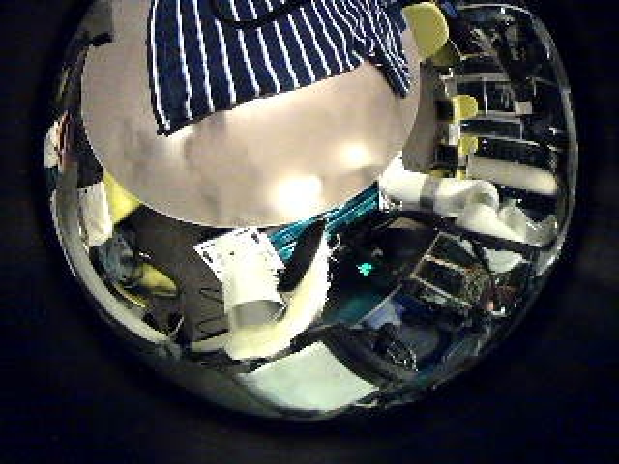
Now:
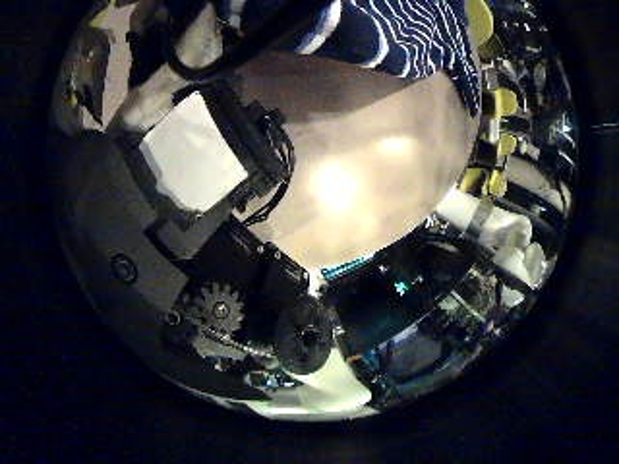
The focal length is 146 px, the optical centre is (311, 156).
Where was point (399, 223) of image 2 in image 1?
[337, 183]
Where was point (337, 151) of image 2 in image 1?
[267, 106]
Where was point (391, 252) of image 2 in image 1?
[347, 232]
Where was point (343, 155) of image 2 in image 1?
[271, 109]
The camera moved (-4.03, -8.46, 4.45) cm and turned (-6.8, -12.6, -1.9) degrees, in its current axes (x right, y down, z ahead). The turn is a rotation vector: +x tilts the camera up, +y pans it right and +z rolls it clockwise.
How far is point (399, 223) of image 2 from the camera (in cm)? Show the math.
Same point in image 1: (337, 183)
Lens distortion: too large to triangulate
Depth ≈ 19.7 cm
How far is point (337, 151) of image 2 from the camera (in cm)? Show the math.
Same point in image 1: (267, 106)
Lens distortion: small
With the camera's turn undone = (267, 106) rotated by (6.8, 12.6, 1.9) degrees = (301, 87)
Disparity in y = 87 - 151 = -64 px
Pixels from centre = 87 - 156 = -69 px
Depth = (focal length · move down - pixels from centre · move ahead) / disparity = (146 · (-8.46) - (-69) · 4.45) / (-64) = (-1235.16 - (-307.05)) / (-64) = -928.11 / (-64) = 14.5 cm
